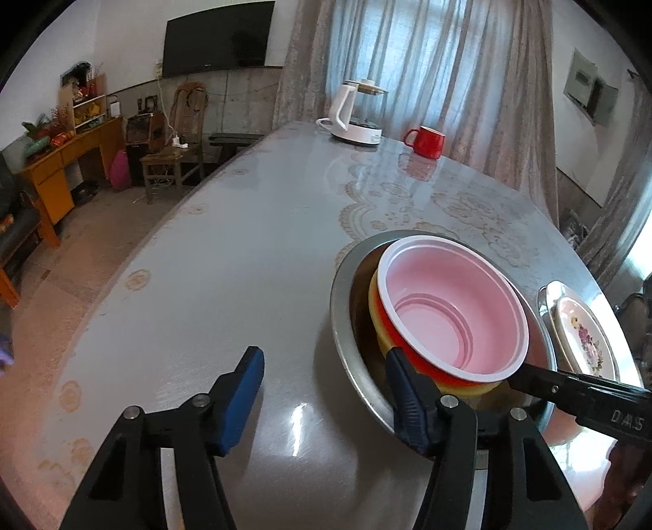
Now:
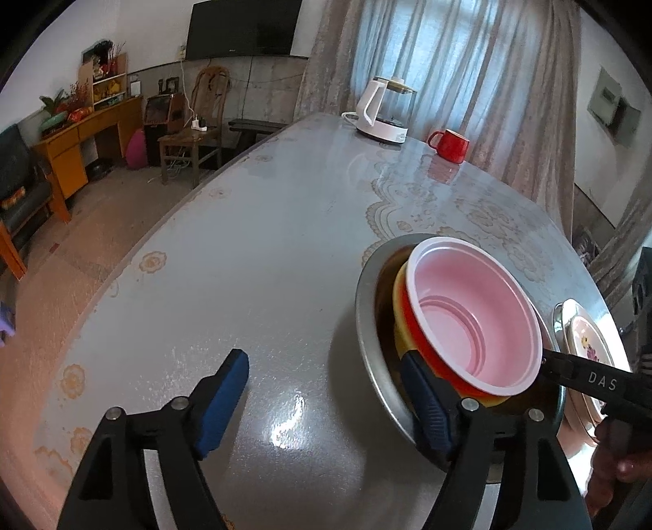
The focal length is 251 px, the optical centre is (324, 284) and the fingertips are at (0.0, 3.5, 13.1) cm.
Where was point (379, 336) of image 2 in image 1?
[356, 338]
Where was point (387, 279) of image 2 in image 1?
[363, 281]
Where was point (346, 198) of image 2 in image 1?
[323, 203]
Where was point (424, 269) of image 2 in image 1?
[399, 269]
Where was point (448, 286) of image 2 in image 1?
[427, 283]
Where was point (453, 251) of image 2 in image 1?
[429, 248]
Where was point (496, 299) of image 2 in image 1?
[479, 291]
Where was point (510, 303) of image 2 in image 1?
[494, 293]
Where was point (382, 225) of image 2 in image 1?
[356, 226]
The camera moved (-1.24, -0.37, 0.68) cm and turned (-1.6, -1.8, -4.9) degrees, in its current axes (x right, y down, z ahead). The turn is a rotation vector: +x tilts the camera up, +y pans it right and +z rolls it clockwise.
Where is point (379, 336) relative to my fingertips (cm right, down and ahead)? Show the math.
Match in image 1: (356, 338)
Lens distortion: too large to triangulate
Estimated depth: about 13.1 cm
Right of the camera: about 3.0 cm
Down from the camera: about 2.8 cm
Offset = (right, down, depth) - fingertips = (3.0, 2.8, 13.1) - (0.0, 3.5, 13.1) = (3.0, -0.7, 0.0) cm
Between the fingers? maybe
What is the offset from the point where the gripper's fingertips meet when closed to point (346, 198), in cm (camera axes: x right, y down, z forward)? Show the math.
Match in image 1: (323, 203)
Lens distortion: small
Without the rotation = (323, 203) rotated by (1.6, 1.8, 4.9) degrees = (338, 196)
Parallax in x = 338 - 346 = -8 px, too small to triangulate
Estimated depth: about 29.7 cm
Right of the camera: about 2.8 cm
Down from the camera: about -10.6 cm
Offset = (right, down, depth) - fingertips = (2.8, -10.6, 29.7) - (0.0, 3.5, 13.1) = (2.8, -14.1, 16.6) cm
Between the fingers? no
